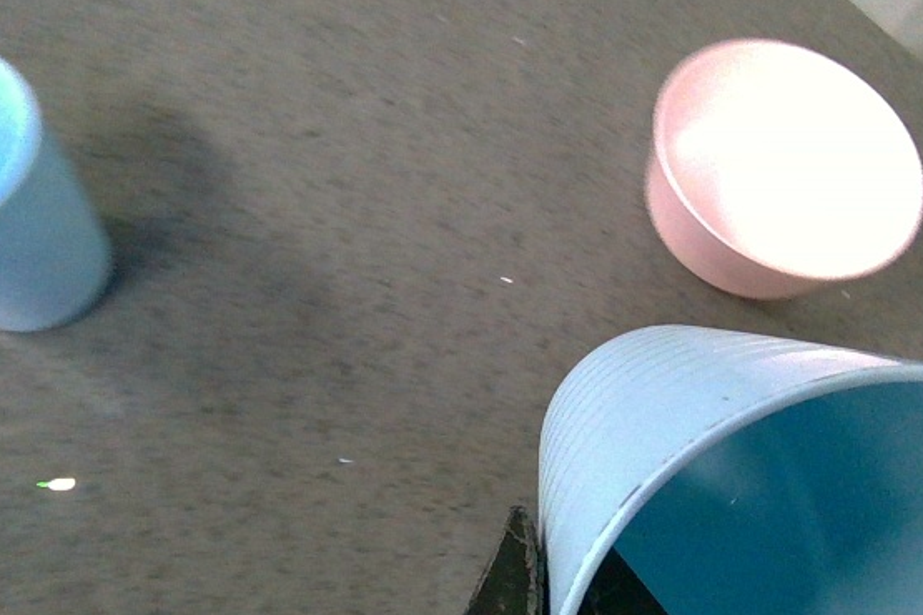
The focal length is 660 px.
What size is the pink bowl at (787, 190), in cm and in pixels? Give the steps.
Real span ~ 12.1 cm
Edge pixels: (647, 169), (922, 169)
Apparent span = 922 - 647 = 275 px
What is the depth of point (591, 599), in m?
0.077
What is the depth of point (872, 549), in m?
0.135
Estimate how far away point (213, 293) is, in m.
0.266
